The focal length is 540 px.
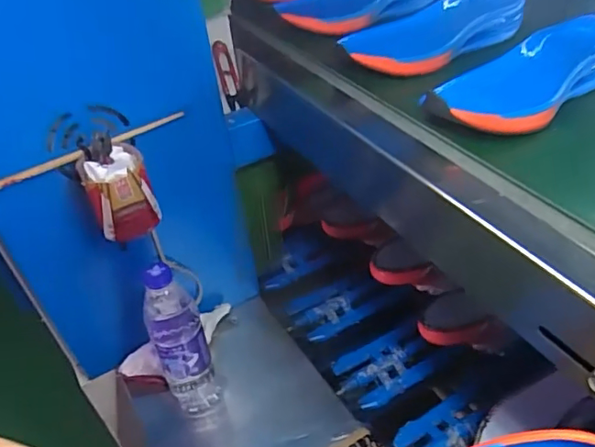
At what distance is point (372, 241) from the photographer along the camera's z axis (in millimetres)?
900

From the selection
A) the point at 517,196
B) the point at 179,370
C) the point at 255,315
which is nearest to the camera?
the point at 517,196

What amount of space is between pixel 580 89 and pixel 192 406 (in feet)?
1.940

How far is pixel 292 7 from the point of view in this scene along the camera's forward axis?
0.691m

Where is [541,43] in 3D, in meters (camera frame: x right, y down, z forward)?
(0.247, -0.182, 0.542)

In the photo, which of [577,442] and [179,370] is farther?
[179,370]

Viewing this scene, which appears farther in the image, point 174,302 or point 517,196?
point 174,302

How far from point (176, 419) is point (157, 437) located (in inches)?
1.40

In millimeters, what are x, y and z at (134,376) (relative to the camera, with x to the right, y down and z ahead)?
(-221, 209, 740)

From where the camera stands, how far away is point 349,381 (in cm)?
75.6

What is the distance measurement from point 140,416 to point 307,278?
1.113ft

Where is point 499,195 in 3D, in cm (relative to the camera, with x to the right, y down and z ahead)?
(15.6, -2.2, 41.2)

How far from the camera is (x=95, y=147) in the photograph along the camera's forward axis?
0.584m

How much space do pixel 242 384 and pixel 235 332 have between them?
0.257 feet

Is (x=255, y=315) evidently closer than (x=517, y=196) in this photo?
No

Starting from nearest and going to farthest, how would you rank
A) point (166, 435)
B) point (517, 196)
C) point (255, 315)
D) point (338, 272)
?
point (517, 196)
point (166, 435)
point (255, 315)
point (338, 272)

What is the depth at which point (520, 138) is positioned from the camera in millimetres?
480

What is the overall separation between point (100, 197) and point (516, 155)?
405 millimetres

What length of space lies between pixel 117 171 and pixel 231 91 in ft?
0.646

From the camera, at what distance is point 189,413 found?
71.8 cm

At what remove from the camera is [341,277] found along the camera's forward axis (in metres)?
0.912

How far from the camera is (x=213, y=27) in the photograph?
0.637 meters

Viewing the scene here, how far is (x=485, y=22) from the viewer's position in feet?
1.954
